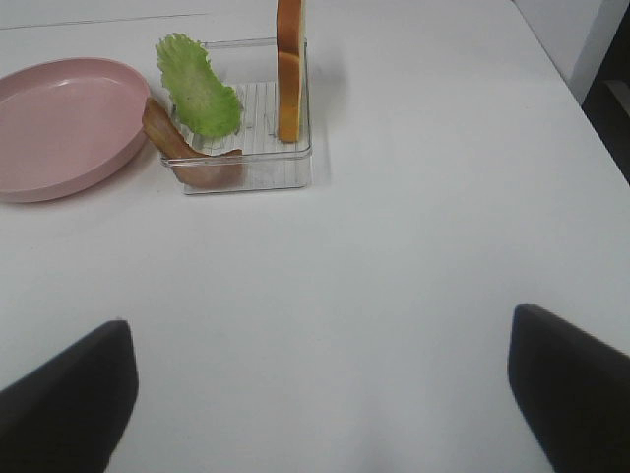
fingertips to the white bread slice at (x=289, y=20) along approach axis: 33 cm
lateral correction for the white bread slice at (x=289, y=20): Left
